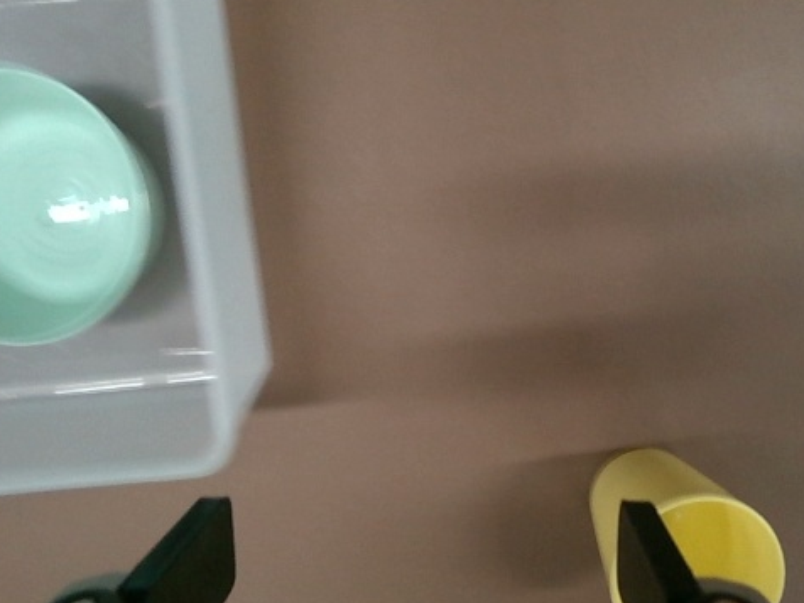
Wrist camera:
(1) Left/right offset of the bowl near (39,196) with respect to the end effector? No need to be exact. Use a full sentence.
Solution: Lining my fingers up with the bowl takes a sideways move of 20 centimetres to the left.
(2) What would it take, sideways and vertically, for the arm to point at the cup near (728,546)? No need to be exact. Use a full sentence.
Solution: You point straight at the cup near (728,546) after moving 14 centimetres to the right and 8 centimetres down.
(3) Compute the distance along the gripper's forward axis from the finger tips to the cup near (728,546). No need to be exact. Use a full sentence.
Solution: The fingertips would draw level with the cup near (728,546) after a forward move of 15 centimetres.
